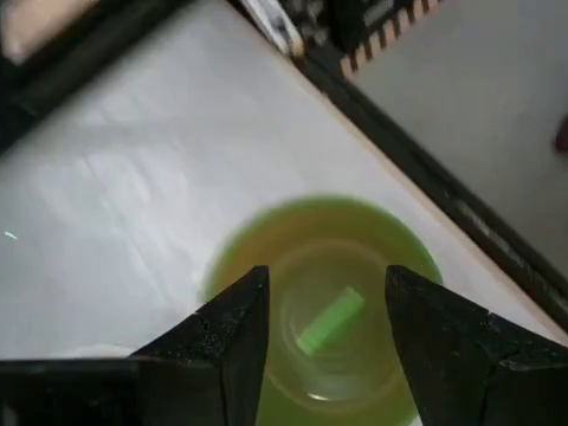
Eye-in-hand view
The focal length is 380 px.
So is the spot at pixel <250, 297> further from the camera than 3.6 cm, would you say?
Yes.
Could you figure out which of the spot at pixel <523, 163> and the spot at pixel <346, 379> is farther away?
spot at pixel <523, 163>
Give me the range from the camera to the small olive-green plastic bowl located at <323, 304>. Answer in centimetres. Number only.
22.7
